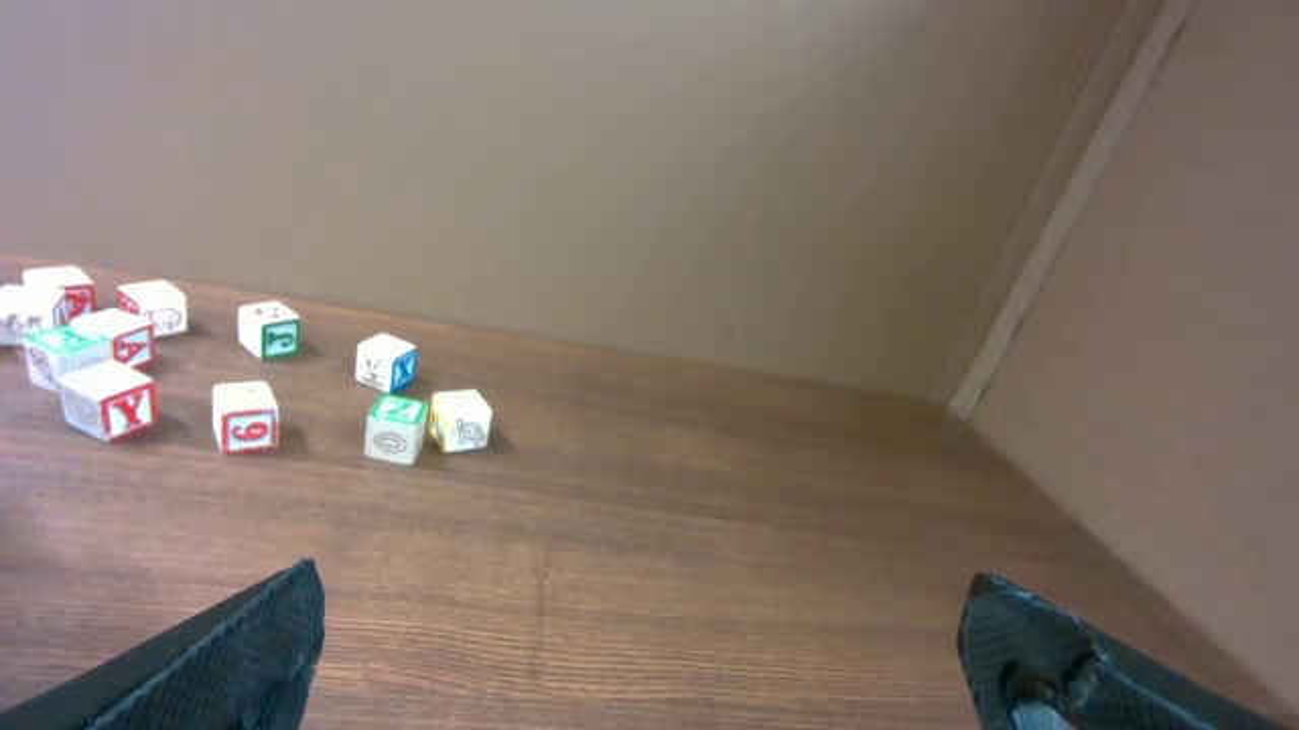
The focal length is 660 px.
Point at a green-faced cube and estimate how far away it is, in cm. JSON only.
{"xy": [398, 414], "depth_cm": 40.3}
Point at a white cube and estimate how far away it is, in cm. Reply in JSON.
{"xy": [461, 412], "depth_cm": 42.8}
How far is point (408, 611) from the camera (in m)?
0.312
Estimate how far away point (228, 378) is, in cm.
44.4
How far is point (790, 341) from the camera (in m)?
0.689
